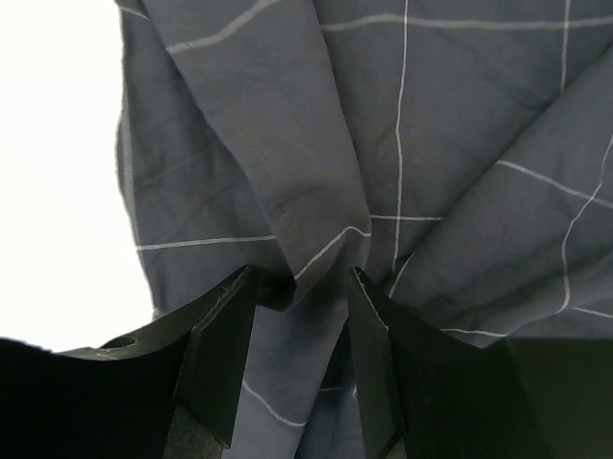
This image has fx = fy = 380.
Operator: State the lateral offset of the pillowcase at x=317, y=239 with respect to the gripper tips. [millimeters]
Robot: Right: 7 mm
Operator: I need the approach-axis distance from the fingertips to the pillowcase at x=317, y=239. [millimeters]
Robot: About 18 mm
